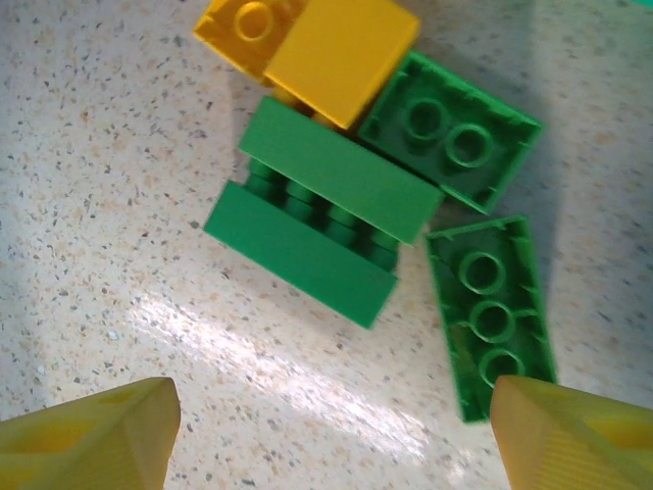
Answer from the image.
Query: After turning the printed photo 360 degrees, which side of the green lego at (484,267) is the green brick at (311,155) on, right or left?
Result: Left.
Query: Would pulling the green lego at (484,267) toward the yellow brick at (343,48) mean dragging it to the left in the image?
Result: Yes.
